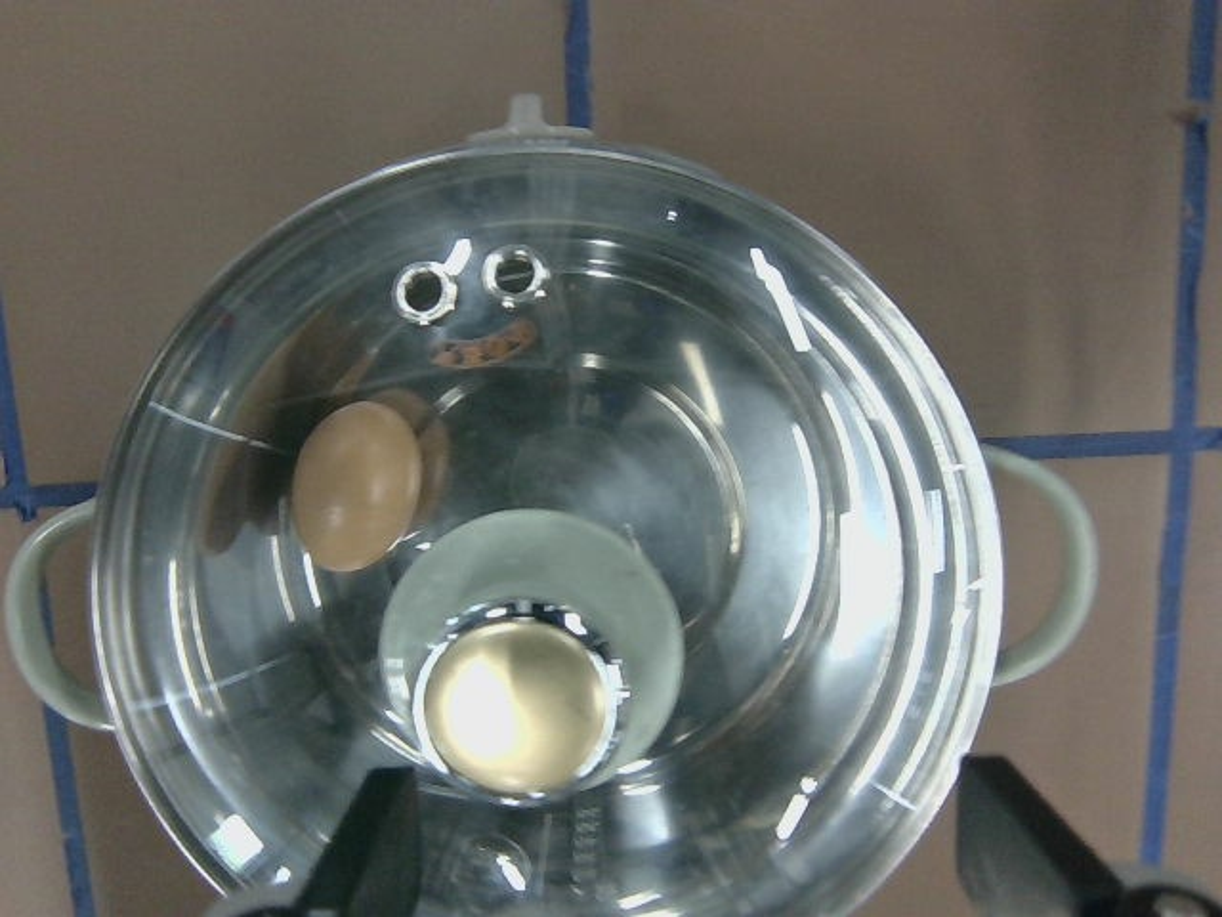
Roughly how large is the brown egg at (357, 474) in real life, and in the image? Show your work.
Actual size ≈ 5.6 cm
Endpoints: (357, 404), (357, 568)
Size in the image = 568 - 404 = 164 px
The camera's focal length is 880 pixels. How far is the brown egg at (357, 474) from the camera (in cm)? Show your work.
Distance from the camera = focal length · actual size / size in the image = 880 · 5.6 / 164 = 30.0 cm
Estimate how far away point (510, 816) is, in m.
0.297
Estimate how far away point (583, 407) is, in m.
0.322
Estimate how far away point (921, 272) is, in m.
0.351
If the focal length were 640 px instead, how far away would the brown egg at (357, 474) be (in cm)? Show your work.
Distance from the camera = focal length · actual size / size in the image = 640 · 5.6 / 164 = 21.9 cm
